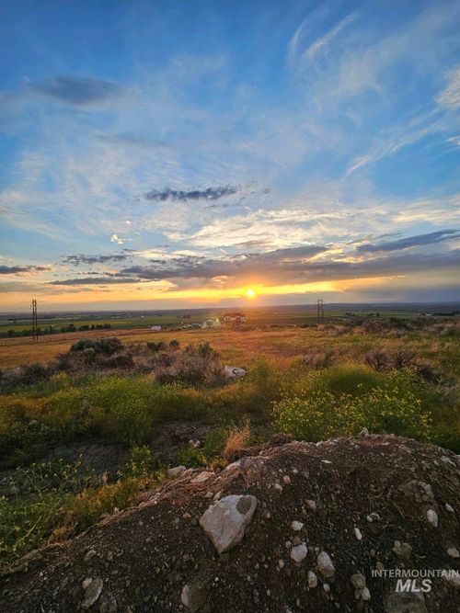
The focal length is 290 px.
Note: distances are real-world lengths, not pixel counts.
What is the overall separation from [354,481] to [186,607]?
2217 millimetres

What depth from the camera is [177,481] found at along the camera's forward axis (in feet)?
14.5

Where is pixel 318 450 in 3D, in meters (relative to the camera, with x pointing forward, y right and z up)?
(4.22, 1.28, -2.08)

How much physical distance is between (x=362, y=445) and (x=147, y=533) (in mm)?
3108

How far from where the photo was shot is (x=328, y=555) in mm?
2777

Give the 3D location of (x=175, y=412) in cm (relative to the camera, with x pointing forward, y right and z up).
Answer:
(913, -170, -330)

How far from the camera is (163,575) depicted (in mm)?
2689

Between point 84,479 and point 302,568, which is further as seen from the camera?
point 84,479

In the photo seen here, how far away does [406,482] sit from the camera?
3.54 m

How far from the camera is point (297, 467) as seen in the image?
144 inches

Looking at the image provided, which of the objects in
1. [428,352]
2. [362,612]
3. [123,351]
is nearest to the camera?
[362,612]

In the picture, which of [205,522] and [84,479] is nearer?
[205,522]

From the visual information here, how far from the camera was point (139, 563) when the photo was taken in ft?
9.15

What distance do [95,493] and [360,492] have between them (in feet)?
13.3

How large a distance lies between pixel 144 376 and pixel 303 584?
1196 centimetres

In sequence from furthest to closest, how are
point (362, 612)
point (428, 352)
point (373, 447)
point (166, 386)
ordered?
1. point (428, 352)
2. point (166, 386)
3. point (373, 447)
4. point (362, 612)

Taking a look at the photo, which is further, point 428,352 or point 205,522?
point 428,352

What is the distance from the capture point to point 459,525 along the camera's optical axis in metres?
3.13

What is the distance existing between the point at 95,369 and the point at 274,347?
15.2 meters

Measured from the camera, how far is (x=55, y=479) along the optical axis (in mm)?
5895

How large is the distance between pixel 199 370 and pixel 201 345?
11.7 m

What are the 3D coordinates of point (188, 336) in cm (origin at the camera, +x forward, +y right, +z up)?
(4659, -665, -482)

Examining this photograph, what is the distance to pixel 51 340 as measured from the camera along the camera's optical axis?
51719mm
